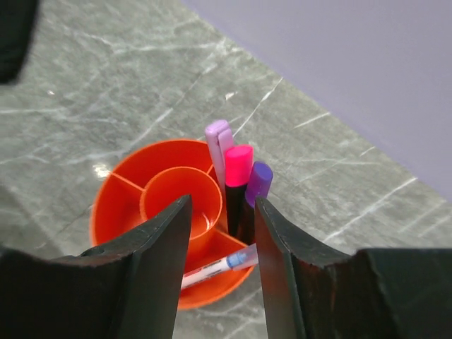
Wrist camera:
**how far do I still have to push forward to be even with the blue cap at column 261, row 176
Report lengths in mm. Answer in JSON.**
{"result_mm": 58}

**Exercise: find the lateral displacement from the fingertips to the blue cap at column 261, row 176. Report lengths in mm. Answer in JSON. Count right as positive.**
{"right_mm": 29}

